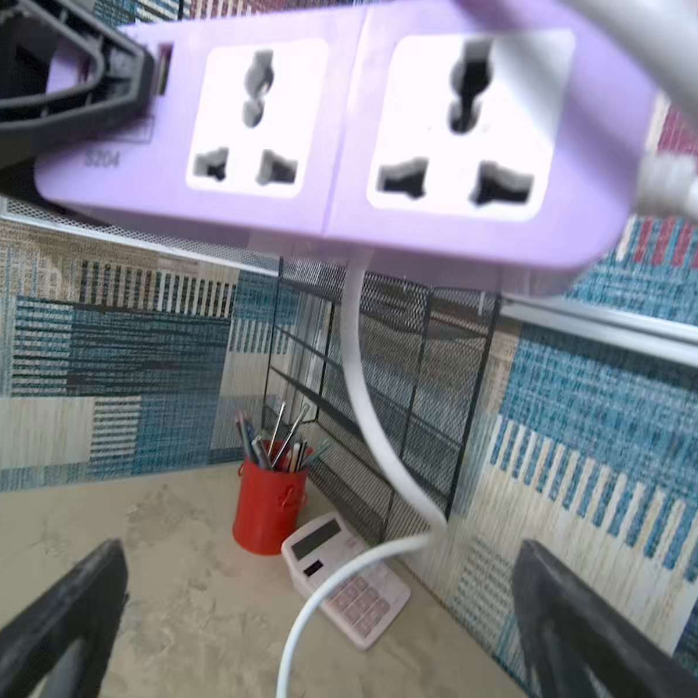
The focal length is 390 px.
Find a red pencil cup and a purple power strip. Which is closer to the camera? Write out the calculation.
Red pencil cup: at (271, 490), depth ≈ 51.5 cm
Purple power strip: at (551, 136), depth ≈ 7.5 cm
Comparison: 7.5 < 51.5
Closer to the camera: purple power strip
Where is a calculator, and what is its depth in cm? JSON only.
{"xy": [369, 599], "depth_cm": 47.8}
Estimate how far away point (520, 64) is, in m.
0.077
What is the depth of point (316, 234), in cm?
9.3
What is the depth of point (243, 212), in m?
0.100
